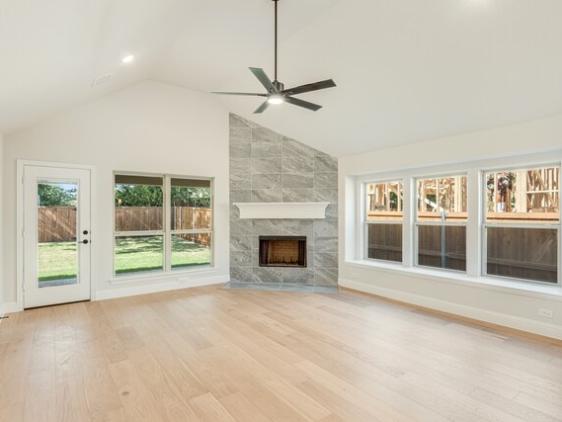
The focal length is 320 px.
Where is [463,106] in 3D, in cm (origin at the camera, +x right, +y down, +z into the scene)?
(217, -124, 377)

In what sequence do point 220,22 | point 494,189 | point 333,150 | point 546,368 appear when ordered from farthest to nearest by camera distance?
point 333,150
point 494,189
point 220,22
point 546,368

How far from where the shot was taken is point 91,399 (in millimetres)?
2421

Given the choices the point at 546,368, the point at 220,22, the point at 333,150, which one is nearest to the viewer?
the point at 546,368

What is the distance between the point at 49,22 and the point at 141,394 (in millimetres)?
2783

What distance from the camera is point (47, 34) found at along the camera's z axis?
7.63 ft

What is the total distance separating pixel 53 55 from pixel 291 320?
3.74 m

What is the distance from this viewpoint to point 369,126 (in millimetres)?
4841

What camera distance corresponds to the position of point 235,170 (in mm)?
6474

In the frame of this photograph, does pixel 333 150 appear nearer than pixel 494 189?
No

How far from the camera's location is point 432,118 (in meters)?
4.16

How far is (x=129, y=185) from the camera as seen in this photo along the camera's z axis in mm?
5580

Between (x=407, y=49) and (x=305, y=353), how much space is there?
3.33 m

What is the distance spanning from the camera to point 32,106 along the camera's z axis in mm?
3730

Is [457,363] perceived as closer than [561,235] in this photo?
Yes

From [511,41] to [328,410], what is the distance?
11.4 feet

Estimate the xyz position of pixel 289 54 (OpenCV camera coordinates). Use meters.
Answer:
(0.12, -2.06, 4.20)

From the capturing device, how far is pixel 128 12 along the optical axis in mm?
2682

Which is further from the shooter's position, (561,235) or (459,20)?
(561,235)

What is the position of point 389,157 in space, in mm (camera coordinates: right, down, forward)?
(1781, -873, 5206)

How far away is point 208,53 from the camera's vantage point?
456 centimetres

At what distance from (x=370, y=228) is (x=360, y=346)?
301 cm

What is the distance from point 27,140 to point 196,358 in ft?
13.2
